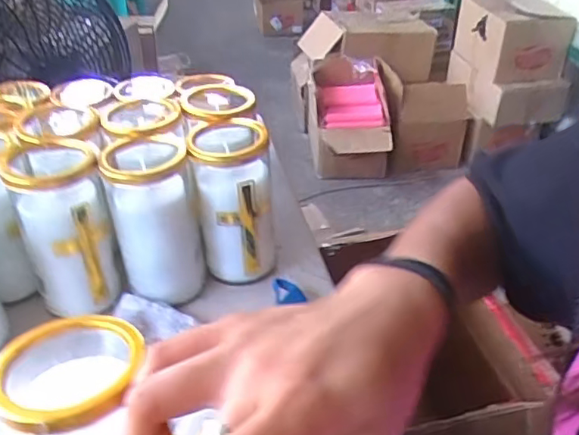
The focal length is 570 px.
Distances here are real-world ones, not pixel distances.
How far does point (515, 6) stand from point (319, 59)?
0.77 metres

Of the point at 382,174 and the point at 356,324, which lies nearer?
the point at 356,324

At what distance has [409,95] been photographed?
6.994 ft

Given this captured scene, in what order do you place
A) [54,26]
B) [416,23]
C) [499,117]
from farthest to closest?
[416,23]
[499,117]
[54,26]

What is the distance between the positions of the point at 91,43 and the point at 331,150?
3.546 ft

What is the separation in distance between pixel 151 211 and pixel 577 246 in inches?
11.74

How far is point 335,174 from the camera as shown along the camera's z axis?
2.06 m

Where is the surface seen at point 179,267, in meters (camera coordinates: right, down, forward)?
(-0.092, 0.041, 0.474)

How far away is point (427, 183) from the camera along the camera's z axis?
2155 mm

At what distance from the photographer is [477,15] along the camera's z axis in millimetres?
2135

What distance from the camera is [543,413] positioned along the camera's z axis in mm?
505

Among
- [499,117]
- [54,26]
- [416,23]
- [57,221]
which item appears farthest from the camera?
[416,23]

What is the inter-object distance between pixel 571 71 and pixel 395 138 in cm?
66.8

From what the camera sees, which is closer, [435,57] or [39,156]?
[39,156]

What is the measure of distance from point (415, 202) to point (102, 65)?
129.7 cm

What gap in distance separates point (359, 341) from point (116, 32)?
897mm

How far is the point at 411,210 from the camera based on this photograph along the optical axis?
1.98 m

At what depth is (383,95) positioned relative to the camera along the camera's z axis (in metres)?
2.05

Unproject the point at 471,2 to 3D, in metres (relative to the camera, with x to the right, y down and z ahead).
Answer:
(0.685, -0.809, 2.127)

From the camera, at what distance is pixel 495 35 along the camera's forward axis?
7.033ft

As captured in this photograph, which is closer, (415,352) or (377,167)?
(415,352)

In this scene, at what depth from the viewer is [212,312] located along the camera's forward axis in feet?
1.62

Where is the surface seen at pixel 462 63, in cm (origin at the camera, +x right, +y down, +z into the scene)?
(67.6, -60.3, 221.0)
